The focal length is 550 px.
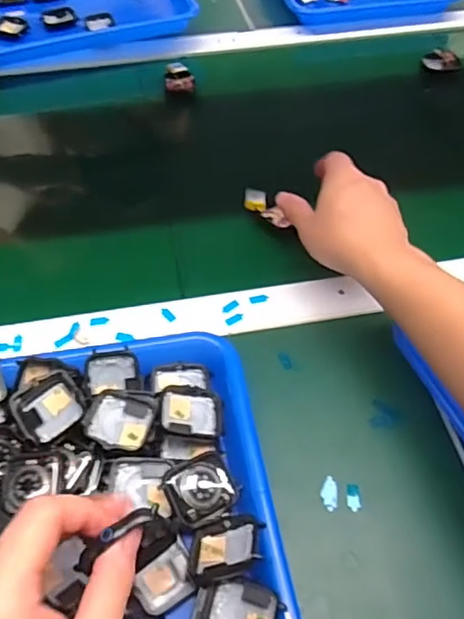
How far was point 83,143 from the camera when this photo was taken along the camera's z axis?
1308 millimetres

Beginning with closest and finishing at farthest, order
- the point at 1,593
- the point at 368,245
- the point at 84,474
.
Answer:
the point at 1,593 < the point at 84,474 < the point at 368,245

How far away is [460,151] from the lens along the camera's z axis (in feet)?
4.73

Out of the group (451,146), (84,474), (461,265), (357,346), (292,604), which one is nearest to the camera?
(292,604)

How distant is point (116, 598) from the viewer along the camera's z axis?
25.3 centimetres

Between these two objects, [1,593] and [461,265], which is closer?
[1,593]

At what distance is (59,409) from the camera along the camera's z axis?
369 mm

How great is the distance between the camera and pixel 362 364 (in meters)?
0.42

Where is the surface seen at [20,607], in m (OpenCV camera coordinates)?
(-0.085, 0.119, 0.223)

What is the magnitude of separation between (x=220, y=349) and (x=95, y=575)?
0.589ft

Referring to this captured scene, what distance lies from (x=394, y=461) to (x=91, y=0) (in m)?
0.73

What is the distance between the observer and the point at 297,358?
0.43 m

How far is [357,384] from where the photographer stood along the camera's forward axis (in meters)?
0.42

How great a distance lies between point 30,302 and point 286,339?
1.08 m

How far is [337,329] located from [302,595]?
185 mm

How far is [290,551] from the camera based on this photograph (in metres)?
0.36

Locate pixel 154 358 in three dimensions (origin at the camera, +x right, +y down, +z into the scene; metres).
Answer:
(-0.056, 0.035, 0.400)

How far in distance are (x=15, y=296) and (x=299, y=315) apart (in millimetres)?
1096

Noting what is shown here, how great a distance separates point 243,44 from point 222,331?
450 mm

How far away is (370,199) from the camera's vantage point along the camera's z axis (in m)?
0.42

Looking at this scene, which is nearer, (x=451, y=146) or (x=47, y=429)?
(x=47, y=429)

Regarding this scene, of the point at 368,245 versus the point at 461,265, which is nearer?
the point at 368,245

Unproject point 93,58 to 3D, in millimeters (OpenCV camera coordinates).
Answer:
(-179, -325, 694)
